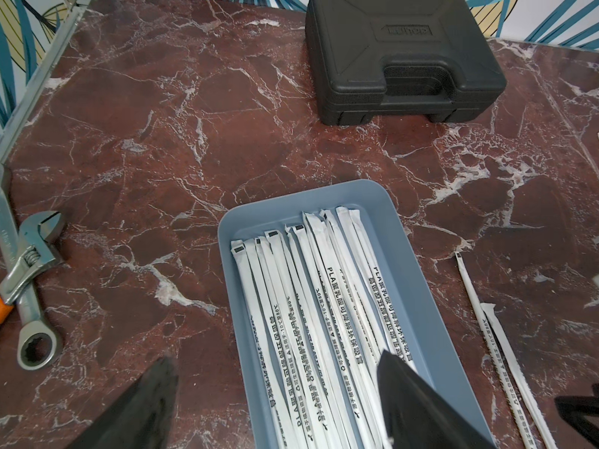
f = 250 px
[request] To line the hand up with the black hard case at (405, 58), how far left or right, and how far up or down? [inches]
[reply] 6.3 in right; 4.6 in up
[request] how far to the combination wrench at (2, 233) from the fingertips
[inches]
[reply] 13.3 in
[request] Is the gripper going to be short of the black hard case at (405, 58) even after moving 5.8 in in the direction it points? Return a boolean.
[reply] true
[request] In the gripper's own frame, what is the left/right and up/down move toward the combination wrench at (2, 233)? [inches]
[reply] 11.4 in left; 1.6 in down
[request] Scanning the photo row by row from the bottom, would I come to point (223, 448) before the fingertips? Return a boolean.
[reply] true
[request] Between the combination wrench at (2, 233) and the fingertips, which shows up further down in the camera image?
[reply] the fingertips
